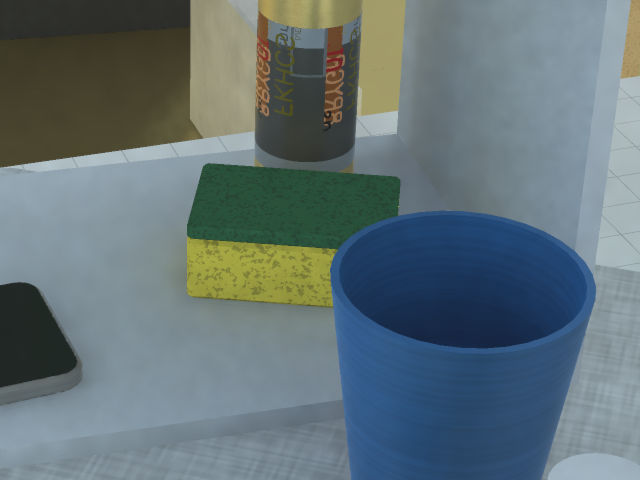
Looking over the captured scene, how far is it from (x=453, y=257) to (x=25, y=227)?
237 mm

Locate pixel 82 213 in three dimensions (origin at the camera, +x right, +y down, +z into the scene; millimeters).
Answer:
(-106, -12, 827)

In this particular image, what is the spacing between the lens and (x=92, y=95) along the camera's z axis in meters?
2.56

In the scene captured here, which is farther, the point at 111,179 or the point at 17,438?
the point at 111,179

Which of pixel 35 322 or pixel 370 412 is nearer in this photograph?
pixel 370 412

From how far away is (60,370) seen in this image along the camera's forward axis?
0.71 meters

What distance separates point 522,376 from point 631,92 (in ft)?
1.37

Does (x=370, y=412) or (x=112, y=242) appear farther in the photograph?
(x=112, y=242)

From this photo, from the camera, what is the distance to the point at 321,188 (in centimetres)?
78.3

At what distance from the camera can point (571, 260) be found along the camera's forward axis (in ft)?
2.07

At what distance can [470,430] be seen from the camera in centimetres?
60.0

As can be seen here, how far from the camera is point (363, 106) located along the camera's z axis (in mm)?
2564

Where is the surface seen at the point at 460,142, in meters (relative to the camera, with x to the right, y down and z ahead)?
(0.062, -0.043, 0.818)

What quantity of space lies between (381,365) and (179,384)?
0.14 metres

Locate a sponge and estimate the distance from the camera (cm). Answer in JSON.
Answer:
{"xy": [277, 230], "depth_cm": 75.2}

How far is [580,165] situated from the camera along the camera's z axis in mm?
694

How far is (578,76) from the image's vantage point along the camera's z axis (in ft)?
2.25
